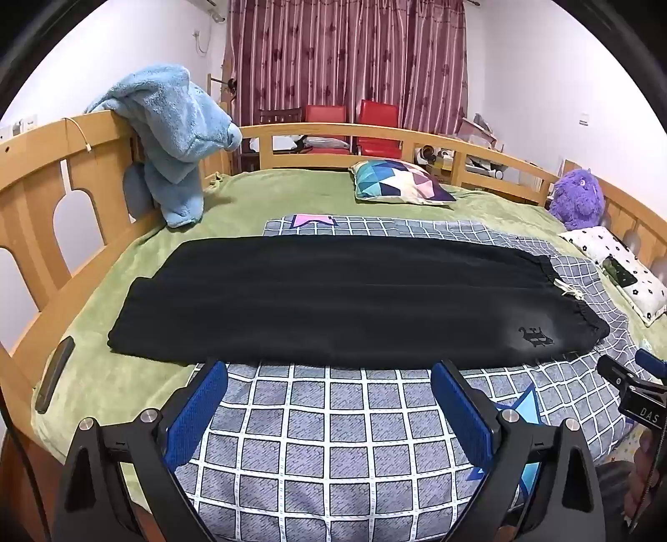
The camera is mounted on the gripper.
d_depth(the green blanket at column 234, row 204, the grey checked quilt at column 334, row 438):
0.556 m.
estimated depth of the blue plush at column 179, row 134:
0.464 m.
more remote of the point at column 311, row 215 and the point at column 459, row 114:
The point at column 459, row 114.
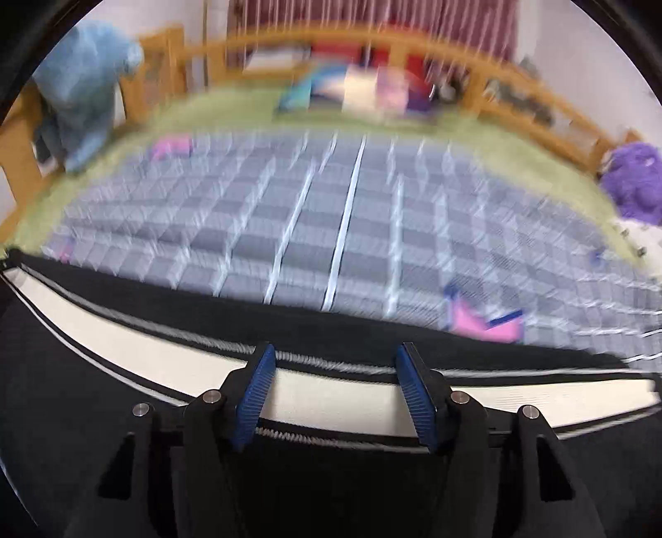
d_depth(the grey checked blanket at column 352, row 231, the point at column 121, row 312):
0.069 m.
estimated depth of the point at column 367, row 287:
0.177 m.
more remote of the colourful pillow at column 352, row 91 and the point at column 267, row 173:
The colourful pillow at column 352, row 91.
